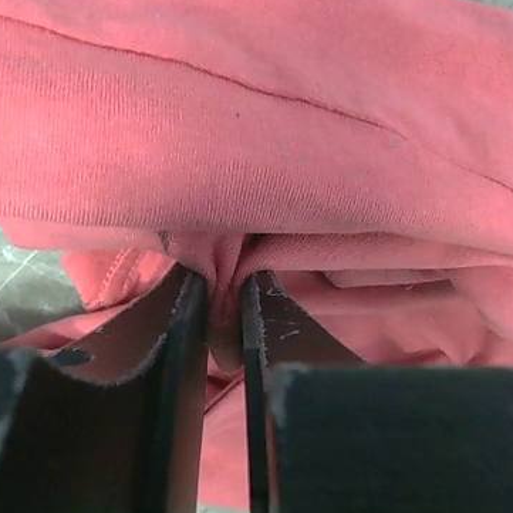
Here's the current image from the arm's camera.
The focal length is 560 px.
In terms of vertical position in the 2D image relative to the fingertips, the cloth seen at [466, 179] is further up.
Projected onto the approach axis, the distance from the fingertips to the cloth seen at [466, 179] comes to 7 mm.
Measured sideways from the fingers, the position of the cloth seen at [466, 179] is 58 mm right.
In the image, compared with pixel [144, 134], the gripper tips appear lower.
